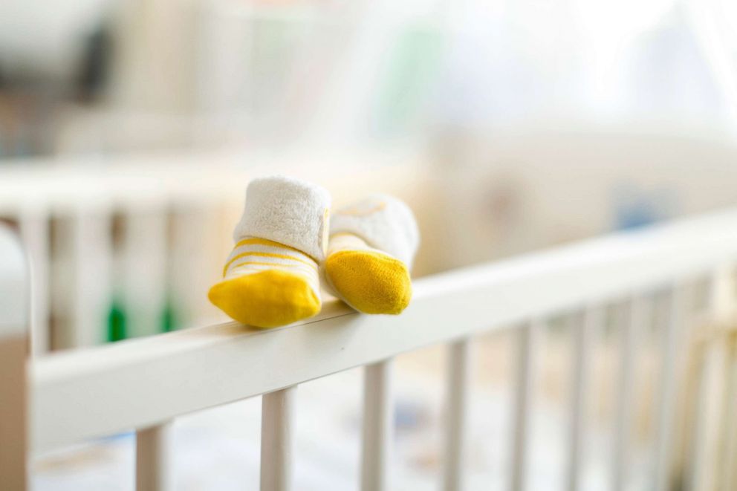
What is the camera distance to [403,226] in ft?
1.80

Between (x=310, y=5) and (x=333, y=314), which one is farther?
(x=310, y=5)

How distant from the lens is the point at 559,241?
1957mm

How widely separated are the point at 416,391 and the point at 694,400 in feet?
1.93

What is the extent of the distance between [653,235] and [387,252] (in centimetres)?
47

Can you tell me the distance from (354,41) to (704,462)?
55.0 inches

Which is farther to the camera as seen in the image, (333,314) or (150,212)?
(150,212)

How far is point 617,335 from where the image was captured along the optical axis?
1.66 metres

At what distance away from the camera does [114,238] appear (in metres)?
1.63

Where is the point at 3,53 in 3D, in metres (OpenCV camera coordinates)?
(-0.81, -0.42, 1.67)

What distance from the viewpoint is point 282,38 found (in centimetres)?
198

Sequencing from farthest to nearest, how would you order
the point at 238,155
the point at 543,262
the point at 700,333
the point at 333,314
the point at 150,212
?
the point at 238,155, the point at 150,212, the point at 700,333, the point at 543,262, the point at 333,314

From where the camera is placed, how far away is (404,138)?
2.24 metres

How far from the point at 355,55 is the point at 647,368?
1106 millimetres

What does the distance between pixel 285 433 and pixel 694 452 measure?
27.3 inches

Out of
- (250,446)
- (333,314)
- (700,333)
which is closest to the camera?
(333,314)

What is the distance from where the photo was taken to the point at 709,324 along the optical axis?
3.17ft

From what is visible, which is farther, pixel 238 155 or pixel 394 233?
pixel 238 155

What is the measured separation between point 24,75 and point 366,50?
863 millimetres

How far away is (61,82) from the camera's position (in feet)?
5.82

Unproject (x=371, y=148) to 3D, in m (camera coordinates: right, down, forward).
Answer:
(0.01, -0.28, 2.18)

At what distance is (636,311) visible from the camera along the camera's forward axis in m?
0.81

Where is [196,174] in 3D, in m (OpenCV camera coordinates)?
(-0.37, -0.15, 1.65)
